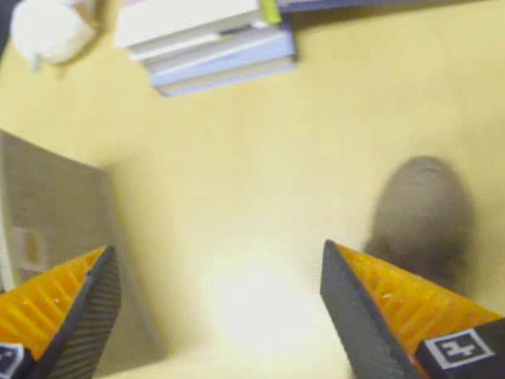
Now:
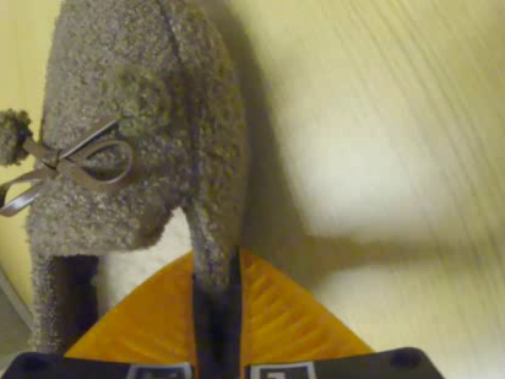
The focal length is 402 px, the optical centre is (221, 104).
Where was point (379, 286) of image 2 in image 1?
hidden
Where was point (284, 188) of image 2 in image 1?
hidden
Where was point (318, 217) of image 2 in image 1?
hidden
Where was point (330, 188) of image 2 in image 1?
hidden
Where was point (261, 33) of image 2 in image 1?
hidden
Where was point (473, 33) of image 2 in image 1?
out of view
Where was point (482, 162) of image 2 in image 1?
out of view
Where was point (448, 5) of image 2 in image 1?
out of view
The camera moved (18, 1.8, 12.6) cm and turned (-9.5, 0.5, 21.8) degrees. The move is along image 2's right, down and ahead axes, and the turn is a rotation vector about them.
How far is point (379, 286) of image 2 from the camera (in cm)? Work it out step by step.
Match in image 1: hidden, so can't triangulate
Depth by eye ~ 14.3 cm
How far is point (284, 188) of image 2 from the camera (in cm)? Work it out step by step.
Match in image 1: hidden, so can't triangulate
Depth by eye ~ 17.1 cm
